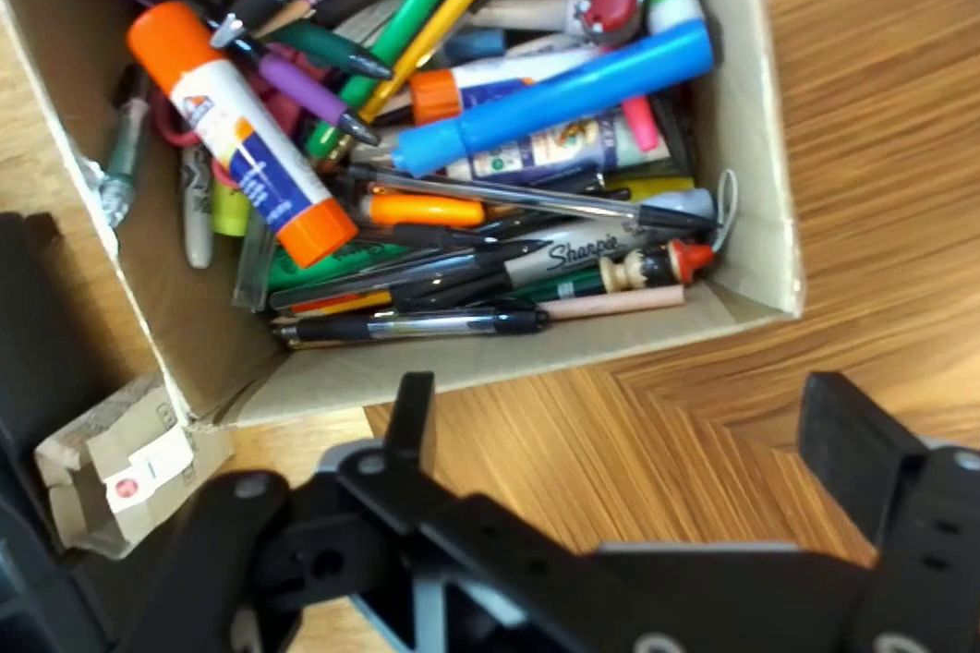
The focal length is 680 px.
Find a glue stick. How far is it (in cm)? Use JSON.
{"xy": [194, 72], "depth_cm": 24.9}
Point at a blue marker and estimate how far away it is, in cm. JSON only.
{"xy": [666, 58], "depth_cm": 23.6}
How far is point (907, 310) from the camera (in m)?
0.318
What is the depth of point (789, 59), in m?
0.292
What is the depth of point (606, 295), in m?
0.265
